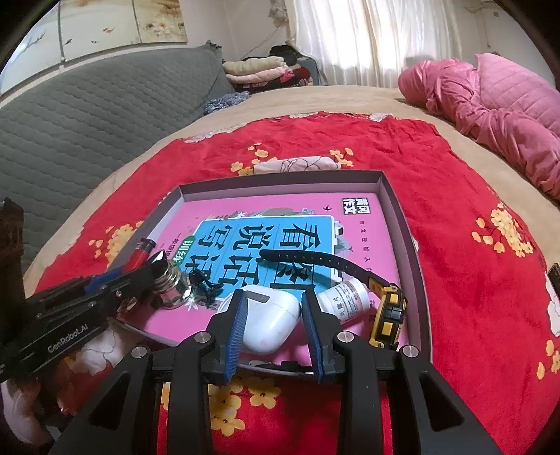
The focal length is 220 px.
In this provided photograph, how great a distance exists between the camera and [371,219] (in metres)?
0.216

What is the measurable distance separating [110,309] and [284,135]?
445mm

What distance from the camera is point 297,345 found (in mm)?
139

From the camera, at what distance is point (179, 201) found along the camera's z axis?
31.6 cm

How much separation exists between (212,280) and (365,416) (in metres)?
0.178

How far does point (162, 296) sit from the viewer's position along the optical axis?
170 mm

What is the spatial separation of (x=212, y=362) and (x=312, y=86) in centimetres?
172.0

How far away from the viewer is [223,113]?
934 mm

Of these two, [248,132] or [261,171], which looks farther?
[248,132]

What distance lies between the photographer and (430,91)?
50.1 cm

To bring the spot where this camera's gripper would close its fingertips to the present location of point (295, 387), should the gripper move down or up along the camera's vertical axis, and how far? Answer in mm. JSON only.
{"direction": "down", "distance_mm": 64}

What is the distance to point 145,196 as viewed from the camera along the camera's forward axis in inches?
14.75

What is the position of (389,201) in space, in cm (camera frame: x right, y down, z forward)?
(12.2, -4.2, 20.7)

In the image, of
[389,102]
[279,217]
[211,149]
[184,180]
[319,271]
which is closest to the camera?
[319,271]

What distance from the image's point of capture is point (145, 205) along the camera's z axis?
1.131 feet

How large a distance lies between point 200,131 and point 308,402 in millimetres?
850

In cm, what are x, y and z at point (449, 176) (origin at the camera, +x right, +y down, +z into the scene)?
(28.3, -10.3, 25.6)

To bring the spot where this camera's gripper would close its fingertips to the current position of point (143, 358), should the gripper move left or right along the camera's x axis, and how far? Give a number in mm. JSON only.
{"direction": "left", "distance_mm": 50}

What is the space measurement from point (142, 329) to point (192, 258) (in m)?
0.096

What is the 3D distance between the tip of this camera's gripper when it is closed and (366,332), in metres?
0.069

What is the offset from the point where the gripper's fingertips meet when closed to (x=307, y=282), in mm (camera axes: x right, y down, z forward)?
(25, -2, 48)

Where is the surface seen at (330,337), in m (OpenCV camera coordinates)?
(0.022, 0.038, 0.078)

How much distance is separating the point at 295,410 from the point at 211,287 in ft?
0.398

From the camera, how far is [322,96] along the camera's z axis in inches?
35.90

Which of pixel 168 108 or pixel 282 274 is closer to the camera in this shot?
pixel 282 274

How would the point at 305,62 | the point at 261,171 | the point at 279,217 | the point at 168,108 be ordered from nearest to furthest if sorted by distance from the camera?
1. the point at 279,217
2. the point at 261,171
3. the point at 168,108
4. the point at 305,62
